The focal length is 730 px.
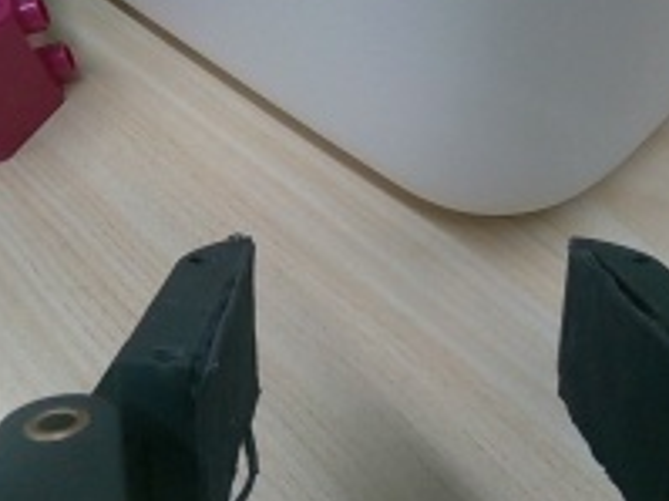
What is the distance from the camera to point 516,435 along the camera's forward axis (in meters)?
0.137

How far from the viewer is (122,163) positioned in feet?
0.612

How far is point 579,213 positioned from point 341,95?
0.061 meters

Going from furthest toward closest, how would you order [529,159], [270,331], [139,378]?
[270,331] → [529,159] → [139,378]

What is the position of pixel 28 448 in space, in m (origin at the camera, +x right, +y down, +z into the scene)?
(-0.027, 0.017, 0.065)

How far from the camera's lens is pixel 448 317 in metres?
0.152

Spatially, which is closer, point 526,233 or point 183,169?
point 526,233

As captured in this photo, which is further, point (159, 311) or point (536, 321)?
point (536, 321)

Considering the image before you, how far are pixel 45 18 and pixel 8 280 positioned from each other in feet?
0.224

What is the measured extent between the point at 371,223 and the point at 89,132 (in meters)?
0.082

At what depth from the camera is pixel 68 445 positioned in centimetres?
6.5

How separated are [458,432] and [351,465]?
21 millimetres

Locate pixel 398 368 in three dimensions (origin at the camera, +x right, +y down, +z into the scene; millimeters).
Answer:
(13, 24, 147)

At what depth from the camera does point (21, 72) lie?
185 millimetres

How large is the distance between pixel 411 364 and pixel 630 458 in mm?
69

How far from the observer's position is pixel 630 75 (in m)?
0.124

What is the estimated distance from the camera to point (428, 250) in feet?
0.528

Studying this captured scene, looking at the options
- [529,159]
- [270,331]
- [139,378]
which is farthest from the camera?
[270,331]

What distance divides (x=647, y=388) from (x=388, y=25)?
0.068m

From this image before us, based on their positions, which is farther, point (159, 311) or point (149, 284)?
point (149, 284)

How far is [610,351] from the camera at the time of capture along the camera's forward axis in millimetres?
85

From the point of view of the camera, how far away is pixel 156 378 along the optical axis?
7.1 centimetres

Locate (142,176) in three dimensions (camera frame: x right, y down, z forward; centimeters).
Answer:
(-4.8, -1.8, 18.3)
